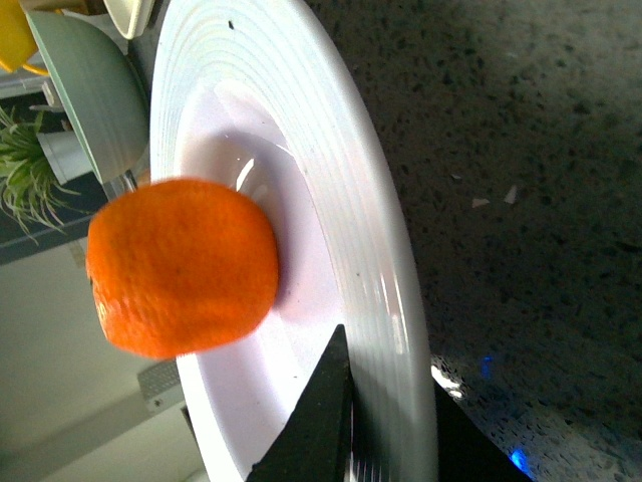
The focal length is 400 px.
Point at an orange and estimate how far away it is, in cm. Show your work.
Location: (184, 263)
Endpoints: (92, 288), (275, 242)
Apparent span = sqrt((275 - 92)^2 + (288 - 242)^2) = 189 px
True span: about 6.5 cm
Distance = focal length * true span / apparent span = 400 * 6.5 / 189 = 13.8 cm
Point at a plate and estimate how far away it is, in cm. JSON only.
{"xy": [242, 70], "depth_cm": 10.6}
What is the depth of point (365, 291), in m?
0.070
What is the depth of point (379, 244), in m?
0.063
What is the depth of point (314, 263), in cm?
14.6
